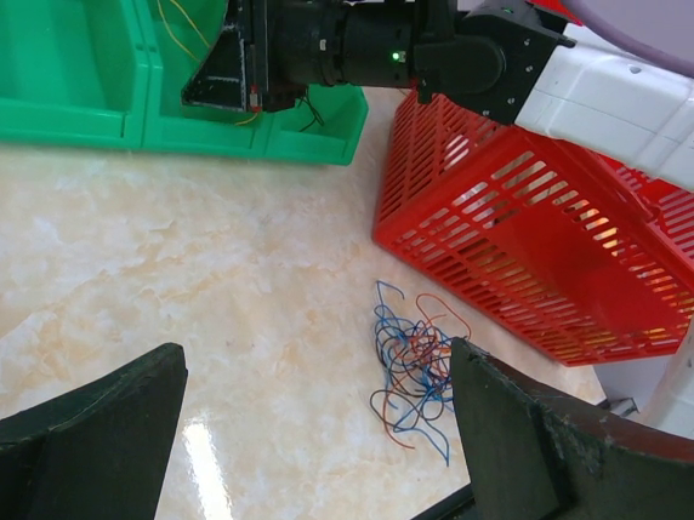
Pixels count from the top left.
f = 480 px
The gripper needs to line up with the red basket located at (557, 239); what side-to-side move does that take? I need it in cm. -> Probably 23.7cm to the right.
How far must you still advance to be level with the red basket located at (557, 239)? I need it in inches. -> Roughly 10.1in ahead of the tips.
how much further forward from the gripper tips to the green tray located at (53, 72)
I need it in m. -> 0.315m forward.
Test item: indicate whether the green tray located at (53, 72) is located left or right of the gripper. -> For the green tray located at (53, 72), it's left.
